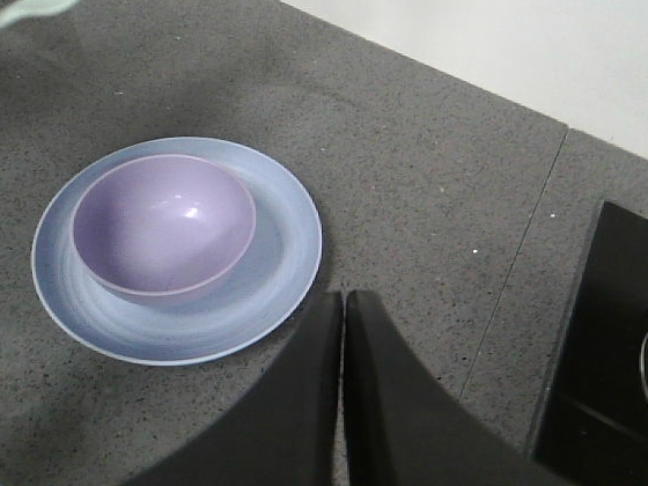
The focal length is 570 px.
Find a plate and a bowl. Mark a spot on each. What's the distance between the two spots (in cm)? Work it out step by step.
Plate: at (269, 282), depth ~ 46.2 cm
Bowl: at (163, 225), depth ~ 47.6 cm
Offset in the image plane ~ 9.9 cm
Depth offset = 47.6 - 46.2 = 1.4 cm
Distance = sqrt(offset in the image plane**2 + depth offset**2) = sqrt(9.9**2 + 1.4**2) = 10.0 cm
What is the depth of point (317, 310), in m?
0.107
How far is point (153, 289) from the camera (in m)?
0.437
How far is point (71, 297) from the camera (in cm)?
42.1
